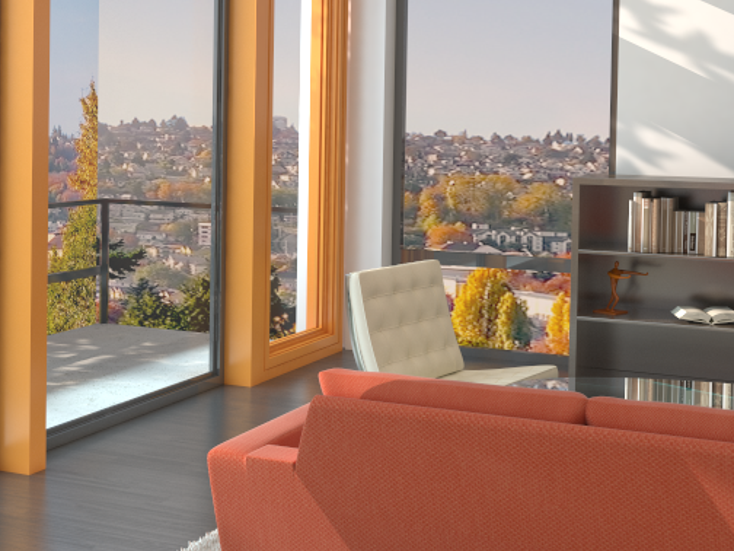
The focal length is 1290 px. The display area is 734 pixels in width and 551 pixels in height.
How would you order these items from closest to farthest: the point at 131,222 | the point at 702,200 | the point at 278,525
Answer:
the point at 278,525 → the point at 131,222 → the point at 702,200

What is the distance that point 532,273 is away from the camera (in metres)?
7.96

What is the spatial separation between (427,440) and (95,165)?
3.28 metres

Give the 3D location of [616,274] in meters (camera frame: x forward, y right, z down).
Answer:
(7.24, 1.37, -0.01)

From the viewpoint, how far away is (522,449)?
292 centimetres

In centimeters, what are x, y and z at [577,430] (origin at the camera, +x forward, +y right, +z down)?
(288, 45, 33)

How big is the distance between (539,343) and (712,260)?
58.1 inches

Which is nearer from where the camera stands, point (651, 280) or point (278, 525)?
point (278, 525)

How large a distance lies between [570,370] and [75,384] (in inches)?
109

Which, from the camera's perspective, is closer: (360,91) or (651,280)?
(651,280)

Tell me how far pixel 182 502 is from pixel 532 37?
4.03 meters

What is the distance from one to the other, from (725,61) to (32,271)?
13.7 feet

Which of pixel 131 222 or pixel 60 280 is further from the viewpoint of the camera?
pixel 131 222

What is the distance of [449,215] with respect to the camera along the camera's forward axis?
26.6 feet

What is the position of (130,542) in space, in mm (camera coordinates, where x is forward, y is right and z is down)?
(4485, -812, 911)

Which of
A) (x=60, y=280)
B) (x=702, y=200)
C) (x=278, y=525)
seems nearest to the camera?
(x=278, y=525)

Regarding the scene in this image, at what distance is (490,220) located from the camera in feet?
26.3

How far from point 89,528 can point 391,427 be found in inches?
77.6

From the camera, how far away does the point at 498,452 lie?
2.95 meters

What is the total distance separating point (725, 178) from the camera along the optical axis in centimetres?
721

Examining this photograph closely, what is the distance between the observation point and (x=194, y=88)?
21.8 feet

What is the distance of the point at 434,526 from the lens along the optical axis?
121 inches

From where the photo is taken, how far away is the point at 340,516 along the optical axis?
3.16 m
